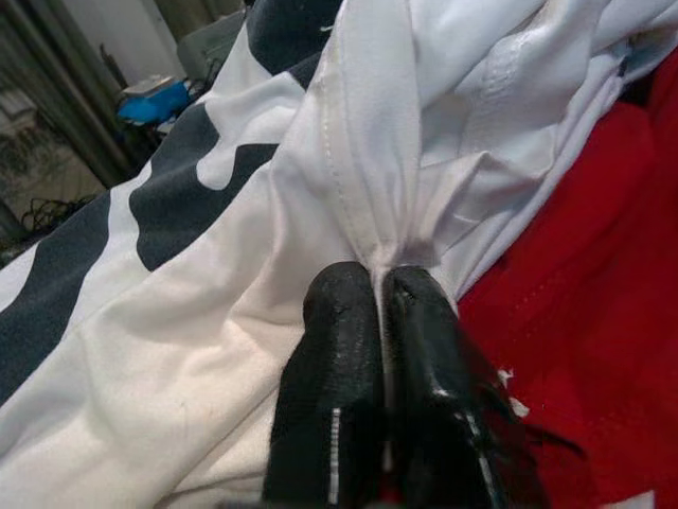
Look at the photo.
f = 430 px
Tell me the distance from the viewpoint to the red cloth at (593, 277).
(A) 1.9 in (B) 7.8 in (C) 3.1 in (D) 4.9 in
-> (D)
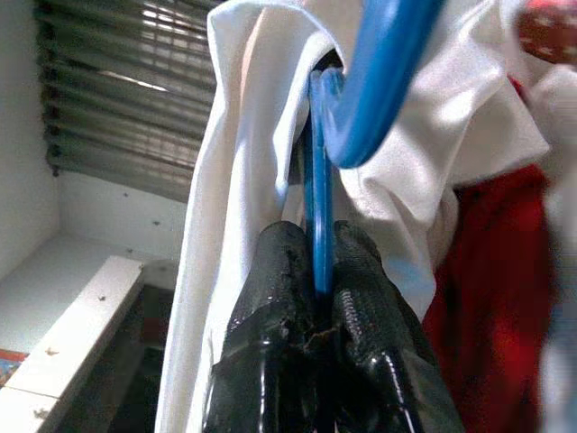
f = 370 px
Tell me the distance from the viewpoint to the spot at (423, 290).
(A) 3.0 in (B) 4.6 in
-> (B)
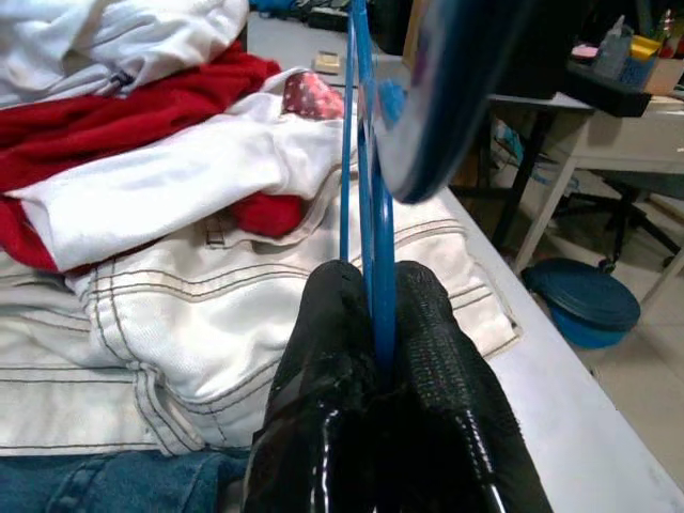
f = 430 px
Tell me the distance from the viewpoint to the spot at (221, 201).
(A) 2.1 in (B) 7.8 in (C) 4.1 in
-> (B)
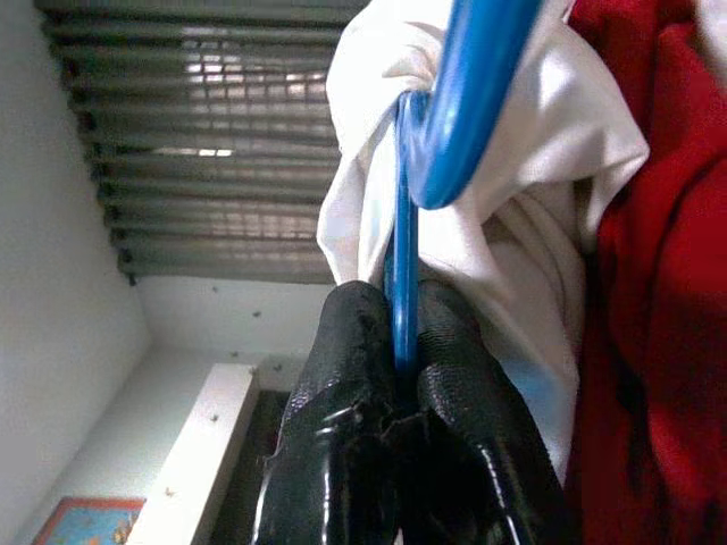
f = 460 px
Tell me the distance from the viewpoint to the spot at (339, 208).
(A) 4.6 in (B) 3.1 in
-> (A)
